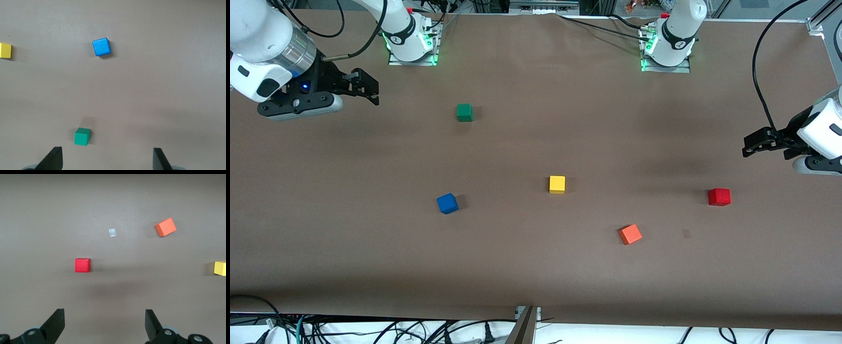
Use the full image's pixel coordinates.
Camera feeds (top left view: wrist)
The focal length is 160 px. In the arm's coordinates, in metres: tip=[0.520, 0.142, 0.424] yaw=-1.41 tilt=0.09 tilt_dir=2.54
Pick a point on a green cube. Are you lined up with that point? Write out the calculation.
Green cube: at (82, 136)
Going straight down, the gripper lands at: (122, 91)
Offset right in the image ~ -0.140 m
Offset up in the image ~ -0.155 m
Image right, in the arm's axes = (cos(yaw), sin(yaw)) = (cos(-1.41), sin(-1.41)) = (0.160, -0.987)
Image up, in the arm's axes = (-sin(yaw), cos(yaw)) = (0.987, 0.160)
Move = offset right * image right + offset up * image up = -0.140 * (0.160, -0.987) + (-0.155) * (0.987, 0.160) = (-0.175, 0.113) m
New position = tip + move = (0.520, 0.142) + (-0.175, 0.113) = (0.345, 0.255) m
Distance to move = sqrt((-0.175)**2 + 0.113**2) = 0.208 m
Lined up (within 0.02 m)? 0.208 >= 0.02, so no
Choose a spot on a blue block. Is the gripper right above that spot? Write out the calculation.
Blue block: at (101, 47)
Going straight down, the gripper lands at: (122, 91)
Offset right in the image ~ -0.064 m
Offset up in the image ~ 0.153 m
Image right, in the arm's axes = (cos(yaw), sin(yaw)) = (cos(-1.41), sin(-1.41)) = (0.160, -0.987)
Image up, in the arm's axes = (-sin(yaw), cos(yaw)) = (0.987, 0.160)
Move = offset right * image right + offset up * image up = -0.064 * (0.160, -0.987) + 0.153 * (0.987, 0.160) = (0.141, 0.088) m
New position = tip + move = (0.520, 0.142) + (0.141, 0.088) = (0.661, 0.230) m
Distance to move = sqrt(0.141**2 + 0.088**2) = 0.166 m
Lined up (within 0.02 m)? 0.166 >= 0.02, so no
